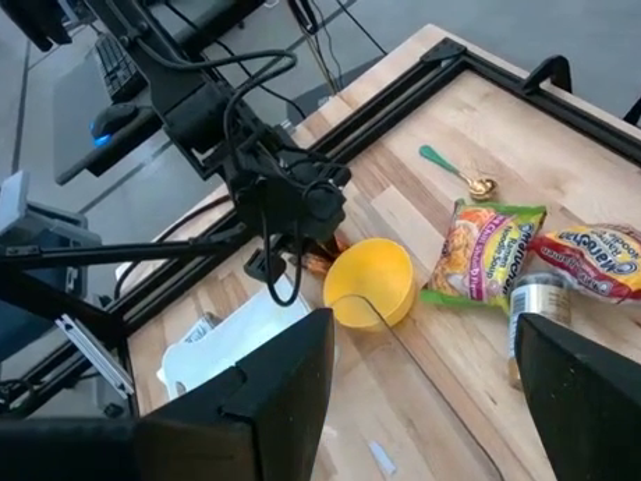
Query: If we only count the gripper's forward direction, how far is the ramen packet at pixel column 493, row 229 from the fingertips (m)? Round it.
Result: 0.40 metres
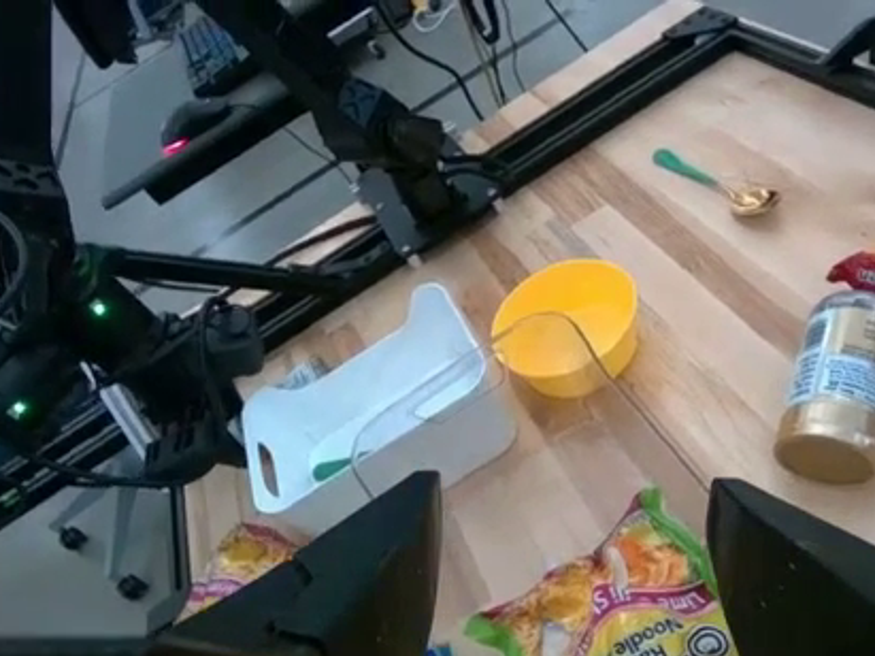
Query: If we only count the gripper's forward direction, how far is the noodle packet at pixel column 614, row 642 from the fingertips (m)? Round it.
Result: 0.19 metres
